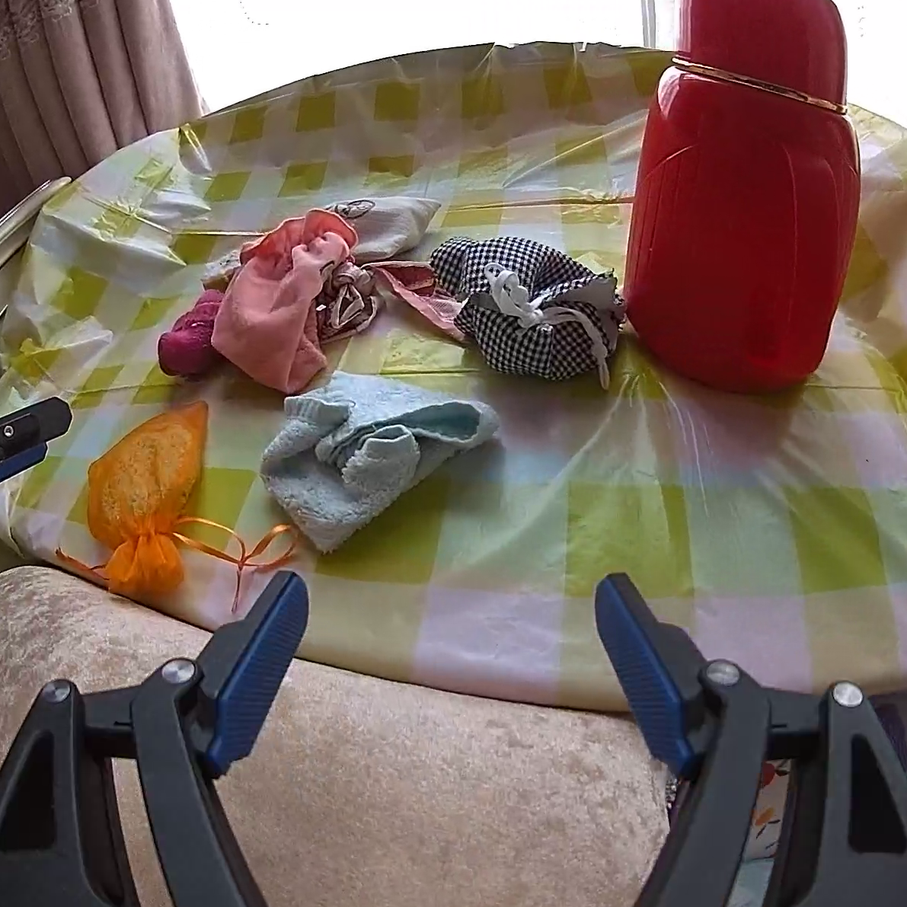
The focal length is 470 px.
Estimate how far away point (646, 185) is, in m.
0.20
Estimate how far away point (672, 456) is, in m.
0.21
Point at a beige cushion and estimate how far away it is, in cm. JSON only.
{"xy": [409, 825], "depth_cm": 10.1}
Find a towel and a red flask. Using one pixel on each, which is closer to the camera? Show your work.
Towel: at (354, 443), depth ≈ 20.9 cm
Red flask: at (748, 178), depth ≈ 14.4 cm
Compare the depths: 14.4 < 20.9
Answer: red flask
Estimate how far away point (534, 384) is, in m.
0.26
